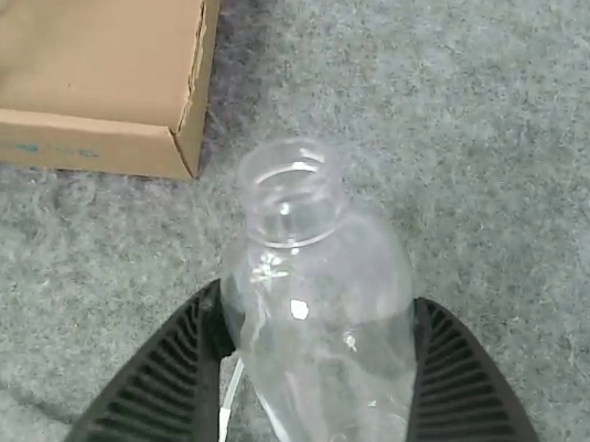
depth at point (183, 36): 0.256 m
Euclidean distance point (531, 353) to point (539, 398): 0.020 m
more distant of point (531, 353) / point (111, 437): point (531, 353)
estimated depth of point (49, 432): 0.209 m
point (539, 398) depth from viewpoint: 0.217 m
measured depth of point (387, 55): 0.260 m
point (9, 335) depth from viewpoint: 0.218 m
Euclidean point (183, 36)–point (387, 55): 0.105 m
